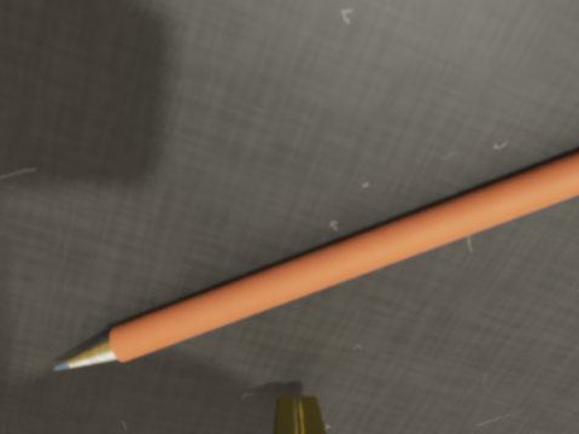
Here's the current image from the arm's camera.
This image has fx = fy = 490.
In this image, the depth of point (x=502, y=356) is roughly 0.129 m.
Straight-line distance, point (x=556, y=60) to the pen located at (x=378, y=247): 0.049 m.
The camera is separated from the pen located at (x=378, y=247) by 0.103 m.
